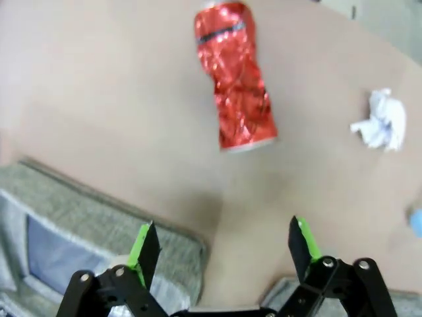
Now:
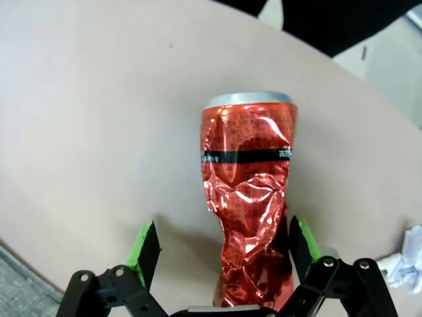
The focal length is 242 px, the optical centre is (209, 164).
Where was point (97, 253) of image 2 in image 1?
[130, 142]
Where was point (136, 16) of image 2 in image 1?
out of view
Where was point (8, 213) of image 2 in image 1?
[53, 137]
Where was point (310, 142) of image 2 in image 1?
[271, 39]
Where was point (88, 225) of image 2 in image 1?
[124, 120]
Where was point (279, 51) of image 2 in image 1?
out of view
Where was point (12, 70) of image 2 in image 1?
[54, 33]
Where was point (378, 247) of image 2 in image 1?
[347, 113]
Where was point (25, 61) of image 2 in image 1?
[65, 25]
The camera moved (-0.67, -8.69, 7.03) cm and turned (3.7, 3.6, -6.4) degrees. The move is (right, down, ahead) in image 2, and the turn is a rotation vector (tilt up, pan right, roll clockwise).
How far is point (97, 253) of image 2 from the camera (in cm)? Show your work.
Match in image 1: (130, 142)
Lens distortion: too large to triangulate
Estimated depth ≈ 16.6 cm
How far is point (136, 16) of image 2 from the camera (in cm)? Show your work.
Match in image 1: out of view, so can't triangulate
Estimated depth ≈ 15.3 cm
